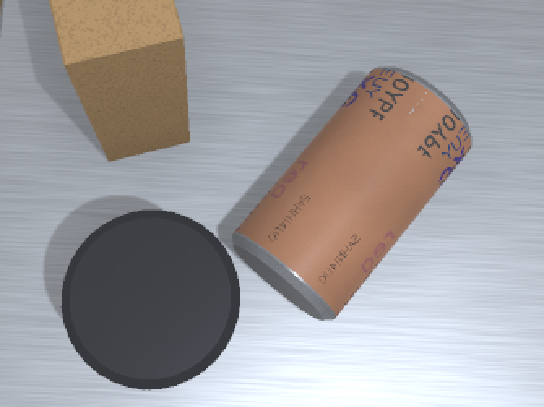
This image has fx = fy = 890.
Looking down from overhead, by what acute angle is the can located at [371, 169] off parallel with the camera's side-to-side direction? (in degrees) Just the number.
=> 50
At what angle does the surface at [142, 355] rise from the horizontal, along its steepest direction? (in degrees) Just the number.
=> 0
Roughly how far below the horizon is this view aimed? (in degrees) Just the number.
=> 79
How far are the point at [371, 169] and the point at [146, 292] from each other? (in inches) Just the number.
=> 5.0
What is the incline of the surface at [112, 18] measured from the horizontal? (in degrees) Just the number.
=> 0
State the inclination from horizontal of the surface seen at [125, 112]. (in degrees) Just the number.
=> 90
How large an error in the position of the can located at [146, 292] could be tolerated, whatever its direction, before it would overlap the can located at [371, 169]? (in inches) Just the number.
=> 0.4
